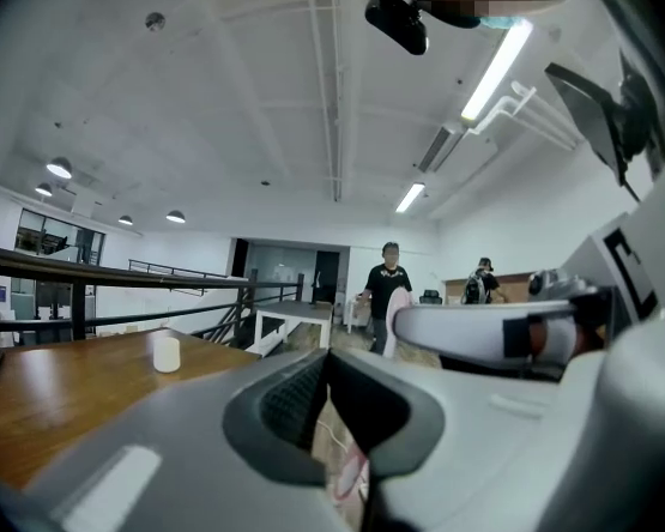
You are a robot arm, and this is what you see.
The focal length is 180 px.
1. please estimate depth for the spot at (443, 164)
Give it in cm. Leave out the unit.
209.0
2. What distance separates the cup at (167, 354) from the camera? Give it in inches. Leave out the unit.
16.5
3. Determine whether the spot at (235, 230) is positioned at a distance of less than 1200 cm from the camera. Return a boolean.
true
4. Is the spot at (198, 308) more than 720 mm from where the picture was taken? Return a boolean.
true
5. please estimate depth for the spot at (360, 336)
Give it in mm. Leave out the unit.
3750
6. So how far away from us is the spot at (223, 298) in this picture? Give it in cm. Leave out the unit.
350.4
